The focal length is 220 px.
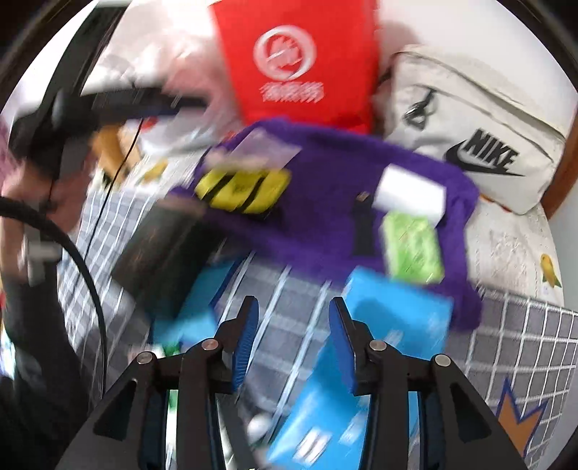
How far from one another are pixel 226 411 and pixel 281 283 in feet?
0.462

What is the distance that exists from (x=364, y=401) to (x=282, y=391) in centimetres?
8.6

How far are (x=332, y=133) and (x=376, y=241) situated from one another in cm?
17.6

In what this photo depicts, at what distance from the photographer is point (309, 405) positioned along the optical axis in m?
0.116

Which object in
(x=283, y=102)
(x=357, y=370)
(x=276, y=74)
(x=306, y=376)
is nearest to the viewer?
(x=357, y=370)

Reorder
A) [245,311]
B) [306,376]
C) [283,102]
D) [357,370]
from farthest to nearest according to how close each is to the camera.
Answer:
[283,102], [306,376], [245,311], [357,370]

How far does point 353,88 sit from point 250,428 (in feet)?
1.312

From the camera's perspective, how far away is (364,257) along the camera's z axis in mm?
219

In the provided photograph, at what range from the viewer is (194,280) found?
230 mm

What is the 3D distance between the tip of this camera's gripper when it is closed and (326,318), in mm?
82

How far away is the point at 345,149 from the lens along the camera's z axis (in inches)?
11.73

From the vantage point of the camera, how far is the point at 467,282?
154mm

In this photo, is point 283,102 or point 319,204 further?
point 283,102

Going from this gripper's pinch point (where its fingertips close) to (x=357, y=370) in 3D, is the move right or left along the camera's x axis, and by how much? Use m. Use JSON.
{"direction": "right", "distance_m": 0.020}

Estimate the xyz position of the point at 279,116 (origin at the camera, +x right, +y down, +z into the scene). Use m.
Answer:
(-0.023, -0.214, 0.322)

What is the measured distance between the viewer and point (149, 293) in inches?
6.73

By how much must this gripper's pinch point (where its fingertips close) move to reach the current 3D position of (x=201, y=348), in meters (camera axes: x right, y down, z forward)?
(-0.035, 0.001, -0.058)

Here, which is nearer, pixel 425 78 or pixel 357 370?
pixel 357 370

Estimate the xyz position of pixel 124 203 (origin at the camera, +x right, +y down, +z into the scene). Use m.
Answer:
(-0.300, -0.076, 0.306)

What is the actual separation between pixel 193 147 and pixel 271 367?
40.4 centimetres

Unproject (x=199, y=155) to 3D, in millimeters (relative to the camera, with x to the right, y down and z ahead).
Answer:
(-178, -171, 369)

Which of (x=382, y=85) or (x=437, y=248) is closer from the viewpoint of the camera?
(x=437, y=248)

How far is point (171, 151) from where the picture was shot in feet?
1.227

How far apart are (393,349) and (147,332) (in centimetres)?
25.7

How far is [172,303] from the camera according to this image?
7.92 inches

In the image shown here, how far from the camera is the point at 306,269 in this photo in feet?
0.685

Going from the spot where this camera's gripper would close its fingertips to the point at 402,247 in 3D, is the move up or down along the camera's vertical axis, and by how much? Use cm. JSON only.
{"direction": "up", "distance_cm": 3.5}
